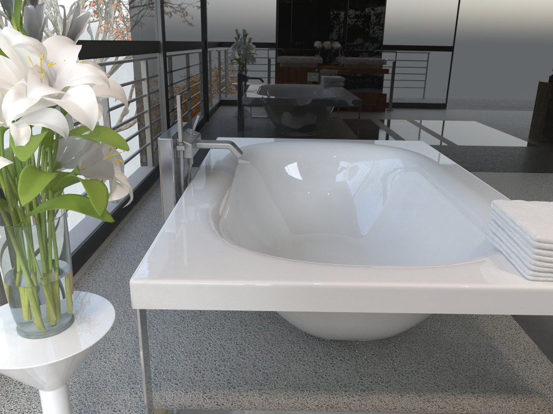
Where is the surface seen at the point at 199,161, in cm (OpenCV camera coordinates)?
(-70, -37, 433)

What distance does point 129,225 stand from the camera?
2.95 meters

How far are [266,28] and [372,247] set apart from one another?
226 cm

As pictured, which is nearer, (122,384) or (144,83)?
(122,384)

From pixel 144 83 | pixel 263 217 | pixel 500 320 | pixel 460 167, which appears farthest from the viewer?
pixel 144 83

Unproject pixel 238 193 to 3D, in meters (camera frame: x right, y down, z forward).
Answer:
(-0.18, -0.04, 2.23)

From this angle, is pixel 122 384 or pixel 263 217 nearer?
pixel 122 384

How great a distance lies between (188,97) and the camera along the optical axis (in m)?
4.15

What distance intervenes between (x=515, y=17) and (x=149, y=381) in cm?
401

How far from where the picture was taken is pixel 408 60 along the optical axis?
4051 millimetres

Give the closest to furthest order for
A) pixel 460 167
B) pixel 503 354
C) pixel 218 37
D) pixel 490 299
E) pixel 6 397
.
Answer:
pixel 490 299 < pixel 6 397 < pixel 503 354 < pixel 460 167 < pixel 218 37

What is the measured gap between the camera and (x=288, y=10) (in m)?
3.92

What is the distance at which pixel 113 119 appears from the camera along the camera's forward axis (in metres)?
3.69

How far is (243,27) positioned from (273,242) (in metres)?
2.23

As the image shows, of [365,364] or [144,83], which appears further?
[144,83]

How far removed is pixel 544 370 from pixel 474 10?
3.18 m

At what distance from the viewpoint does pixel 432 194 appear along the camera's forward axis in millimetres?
2280

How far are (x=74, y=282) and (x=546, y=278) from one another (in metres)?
1.94

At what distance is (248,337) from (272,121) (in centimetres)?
266

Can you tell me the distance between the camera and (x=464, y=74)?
13.4ft

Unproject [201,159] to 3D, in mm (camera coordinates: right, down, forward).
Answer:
(-675, -388, 4321)

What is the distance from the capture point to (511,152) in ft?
14.1

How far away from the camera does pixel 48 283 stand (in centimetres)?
99
